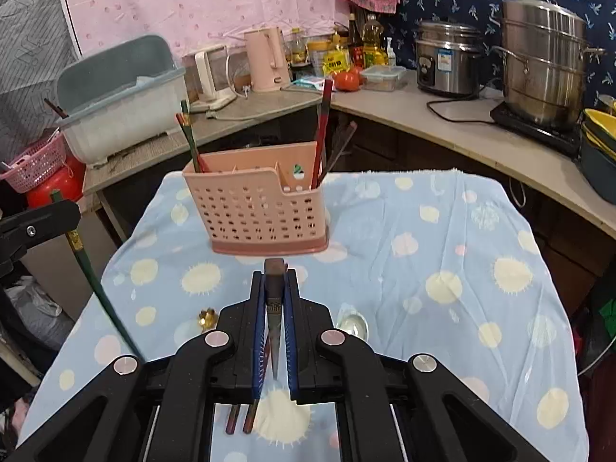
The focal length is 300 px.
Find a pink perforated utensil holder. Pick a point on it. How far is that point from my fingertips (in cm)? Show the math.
Where the fingertips would meet: at (278, 290), depth ≈ 12.9 cm
Pink perforated utensil holder: at (255, 203), depth ≈ 39.1 cm
Ahead = object depth − fingertip depth = 39.1 − 12.9 = 26.2 cm
Right of the fingertips ≈ -2.7 cm
Down from the fingertips ≈ -4.4 cm
Straight-line distance = √(ahead² + right² + down²) = √(26.2² + (-2.7)² + (-4.4)²) = 26.7 cm
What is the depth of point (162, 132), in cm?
81.9
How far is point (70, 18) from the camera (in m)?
0.663
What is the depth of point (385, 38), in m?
1.109
